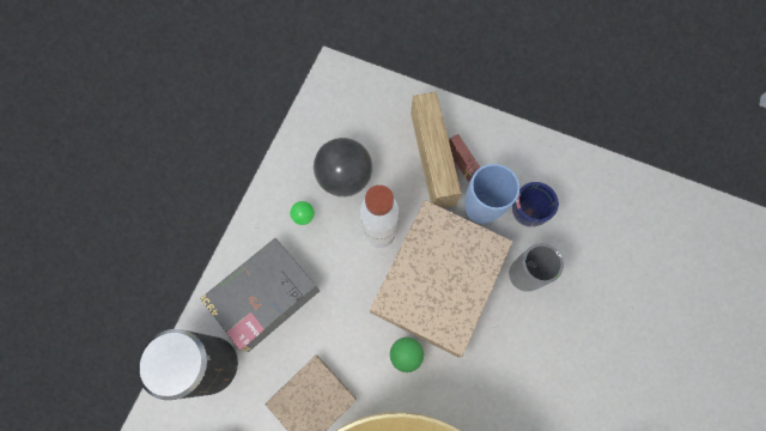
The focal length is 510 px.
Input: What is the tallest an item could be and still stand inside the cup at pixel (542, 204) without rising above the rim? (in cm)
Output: 4.0
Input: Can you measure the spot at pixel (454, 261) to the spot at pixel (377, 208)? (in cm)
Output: 13.4
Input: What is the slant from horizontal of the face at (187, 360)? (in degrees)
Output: 0
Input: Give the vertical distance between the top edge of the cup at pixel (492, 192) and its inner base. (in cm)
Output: 7.9
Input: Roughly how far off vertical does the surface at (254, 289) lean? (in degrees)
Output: 90
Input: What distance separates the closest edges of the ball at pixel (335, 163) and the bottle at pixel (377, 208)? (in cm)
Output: 2.8
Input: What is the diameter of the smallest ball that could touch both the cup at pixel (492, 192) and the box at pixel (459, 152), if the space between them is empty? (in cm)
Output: 1.5
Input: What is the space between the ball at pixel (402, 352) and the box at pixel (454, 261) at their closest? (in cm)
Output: 0.6
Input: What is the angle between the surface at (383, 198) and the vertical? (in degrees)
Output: 90
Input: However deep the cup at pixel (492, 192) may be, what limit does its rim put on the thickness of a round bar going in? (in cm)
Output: 5.1
